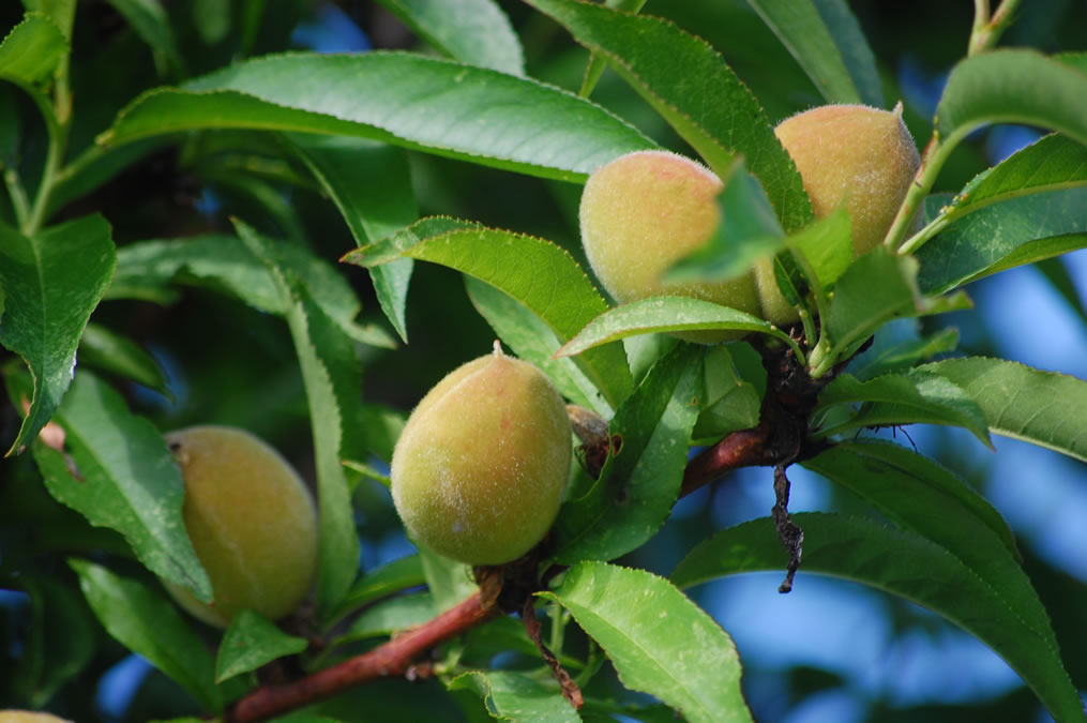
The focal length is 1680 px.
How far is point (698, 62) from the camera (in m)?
0.317
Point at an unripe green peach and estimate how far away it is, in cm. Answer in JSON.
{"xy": [483, 461], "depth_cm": 33.5}
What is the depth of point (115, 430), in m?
0.401
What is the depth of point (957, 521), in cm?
35.8
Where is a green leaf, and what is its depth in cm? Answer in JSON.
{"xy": [395, 109], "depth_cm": 39.1}
